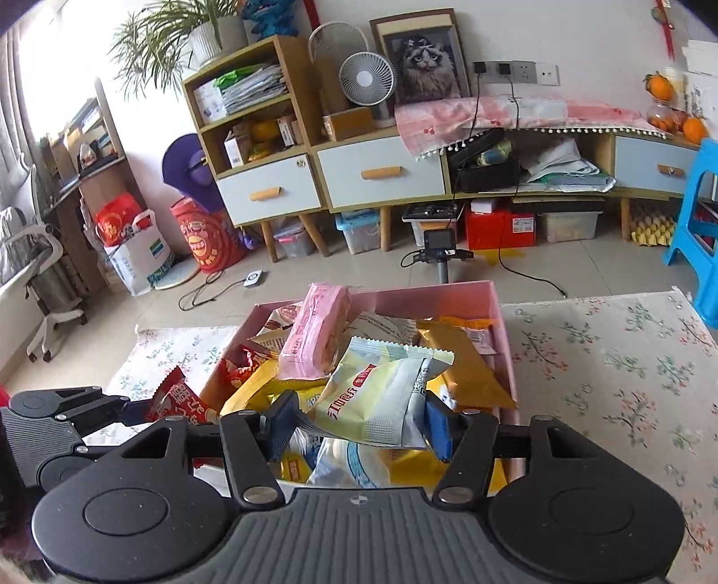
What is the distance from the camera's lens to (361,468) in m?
0.164

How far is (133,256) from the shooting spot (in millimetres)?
1324

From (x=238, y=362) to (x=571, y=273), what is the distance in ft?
2.978

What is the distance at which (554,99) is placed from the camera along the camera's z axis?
707mm

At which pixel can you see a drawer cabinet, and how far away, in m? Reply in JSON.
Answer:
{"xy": [382, 174], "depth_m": 0.915}

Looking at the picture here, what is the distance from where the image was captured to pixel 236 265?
1341 millimetres

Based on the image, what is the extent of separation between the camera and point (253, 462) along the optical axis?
69 millimetres

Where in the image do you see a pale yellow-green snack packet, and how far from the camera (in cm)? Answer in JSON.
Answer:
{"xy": [382, 395], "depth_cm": 13.5}

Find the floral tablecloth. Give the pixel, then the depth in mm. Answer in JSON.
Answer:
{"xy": [606, 360], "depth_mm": 238}

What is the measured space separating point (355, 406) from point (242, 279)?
3.973ft

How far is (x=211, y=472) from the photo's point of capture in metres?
0.202

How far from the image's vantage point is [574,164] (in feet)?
2.523

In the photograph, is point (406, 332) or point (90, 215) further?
point (90, 215)

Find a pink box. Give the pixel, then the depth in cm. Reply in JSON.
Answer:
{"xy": [467, 301], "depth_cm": 29.9}

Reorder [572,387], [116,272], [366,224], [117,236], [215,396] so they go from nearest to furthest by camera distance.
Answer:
1. [572,387]
2. [215,396]
3. [366,224]
4. [117,236]
5. [116,272]

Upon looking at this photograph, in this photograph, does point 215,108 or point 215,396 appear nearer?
point 215,396

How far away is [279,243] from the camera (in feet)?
4.019

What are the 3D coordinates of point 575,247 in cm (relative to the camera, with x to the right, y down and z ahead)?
(69.9, -22.8, 90.6)

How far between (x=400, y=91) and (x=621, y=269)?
0.922 m

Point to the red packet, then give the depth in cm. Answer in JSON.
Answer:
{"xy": [177, 400], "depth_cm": 21.1}

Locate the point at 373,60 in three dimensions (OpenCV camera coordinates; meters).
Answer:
(0.038, -0.776, 0.787)

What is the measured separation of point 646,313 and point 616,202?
3.091ft
